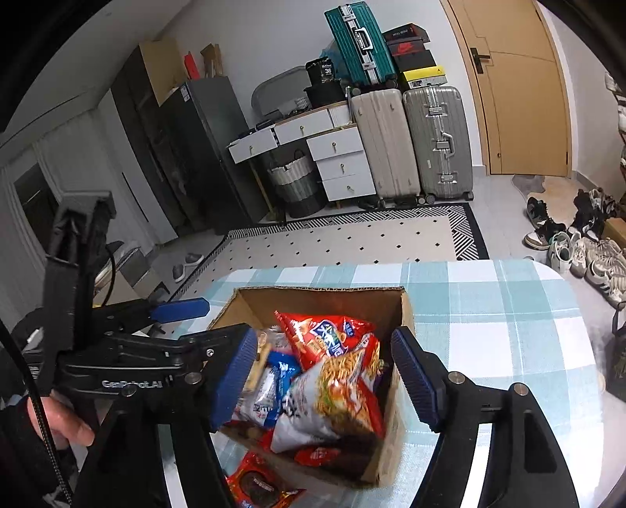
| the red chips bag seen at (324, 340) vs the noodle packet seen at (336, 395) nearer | the noodle packet |
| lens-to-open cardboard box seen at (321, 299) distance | 252 millimeters |
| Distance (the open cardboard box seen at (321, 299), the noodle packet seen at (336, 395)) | 122 millimeters |
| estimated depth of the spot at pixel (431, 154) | 1430 millimeters |
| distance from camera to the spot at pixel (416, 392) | 78 millimeters |
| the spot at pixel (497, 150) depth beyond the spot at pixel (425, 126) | 399 millimeters |
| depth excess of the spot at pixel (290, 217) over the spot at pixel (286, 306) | 1953 millimeters |
